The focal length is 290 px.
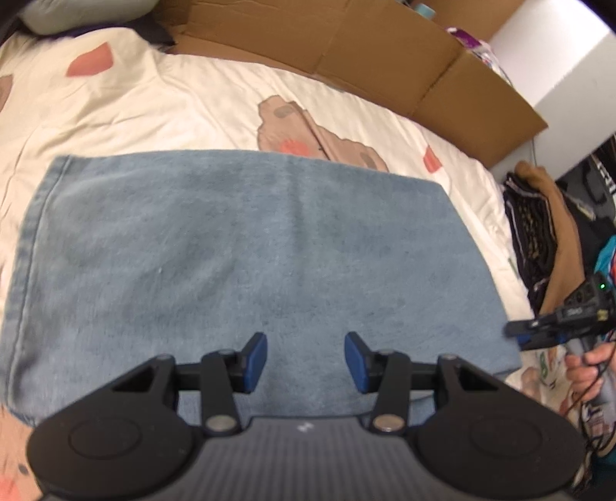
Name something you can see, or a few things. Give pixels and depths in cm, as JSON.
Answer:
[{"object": "blue towel", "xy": [239, 251], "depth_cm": 21.7}, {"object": "cream bedspread", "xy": [161, 108], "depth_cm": 27.5}]

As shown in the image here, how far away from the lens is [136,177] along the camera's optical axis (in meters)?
0.19

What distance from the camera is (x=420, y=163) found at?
0.42 meters

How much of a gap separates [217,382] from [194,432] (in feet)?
0.07

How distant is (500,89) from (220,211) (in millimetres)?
523

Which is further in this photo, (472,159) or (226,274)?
(472,159)

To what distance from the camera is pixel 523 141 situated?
1.326ft

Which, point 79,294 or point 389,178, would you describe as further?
point 389,178

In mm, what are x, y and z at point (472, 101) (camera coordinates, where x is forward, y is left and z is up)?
(392, -313, 318)

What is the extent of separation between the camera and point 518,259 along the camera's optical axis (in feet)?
1.39

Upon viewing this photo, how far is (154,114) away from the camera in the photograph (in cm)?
26.8

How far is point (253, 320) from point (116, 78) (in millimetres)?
374

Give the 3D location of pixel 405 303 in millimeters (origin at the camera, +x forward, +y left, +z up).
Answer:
(264, -97, -33)

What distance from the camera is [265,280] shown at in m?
0.22

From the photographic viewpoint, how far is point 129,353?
153 millimetres

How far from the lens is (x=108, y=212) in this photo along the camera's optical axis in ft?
0.56

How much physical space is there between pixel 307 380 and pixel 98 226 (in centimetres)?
19.5

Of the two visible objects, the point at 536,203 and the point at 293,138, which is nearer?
the point at 293,138
